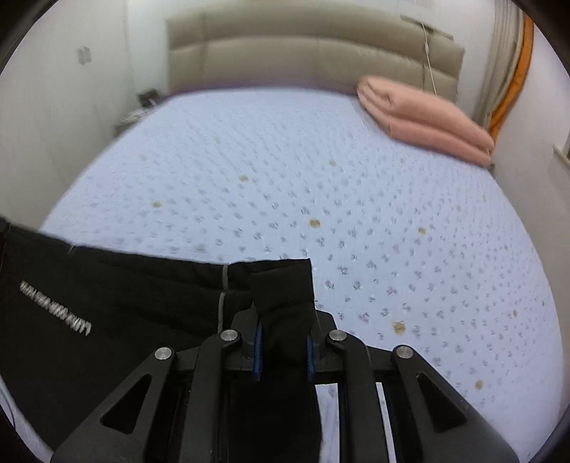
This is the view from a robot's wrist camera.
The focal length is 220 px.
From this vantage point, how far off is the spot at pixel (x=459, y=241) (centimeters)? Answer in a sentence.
The depth of the spot at pixel (x=459, y=241) is 33.1 centimeters.
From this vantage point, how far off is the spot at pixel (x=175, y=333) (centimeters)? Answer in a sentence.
The depth of the spot at pixel (x=175, y=333) is 18.2 centimeters.
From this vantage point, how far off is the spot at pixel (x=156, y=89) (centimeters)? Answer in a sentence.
The depth of the spot at pixel (x=156, y=89) is 127.6 centimeters.
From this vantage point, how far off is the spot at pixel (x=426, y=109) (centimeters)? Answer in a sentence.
The depth of the spot at pixel (x=426, y=109) is 57.9 centimeters.
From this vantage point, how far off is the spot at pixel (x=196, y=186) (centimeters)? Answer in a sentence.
The depth of the spot at pixel (x=196, y=186) is 37.6 centimeters.
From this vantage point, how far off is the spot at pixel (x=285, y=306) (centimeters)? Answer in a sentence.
The depth of the spot at pixel (x=285, y=306) is 9.5 centimeters.
